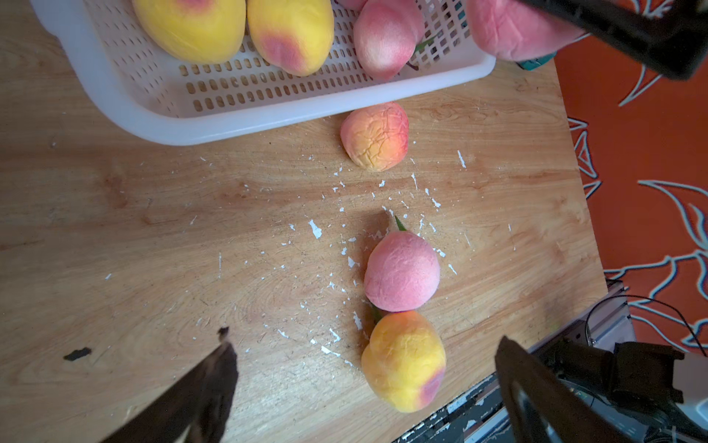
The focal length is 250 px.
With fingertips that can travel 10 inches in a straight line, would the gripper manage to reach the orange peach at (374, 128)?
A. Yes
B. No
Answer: A
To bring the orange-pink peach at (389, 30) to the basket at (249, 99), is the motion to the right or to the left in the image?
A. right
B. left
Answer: B
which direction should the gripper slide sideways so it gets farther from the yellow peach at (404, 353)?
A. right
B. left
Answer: B
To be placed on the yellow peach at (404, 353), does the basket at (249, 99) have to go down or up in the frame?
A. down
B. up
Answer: A
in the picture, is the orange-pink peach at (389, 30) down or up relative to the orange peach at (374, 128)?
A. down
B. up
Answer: B
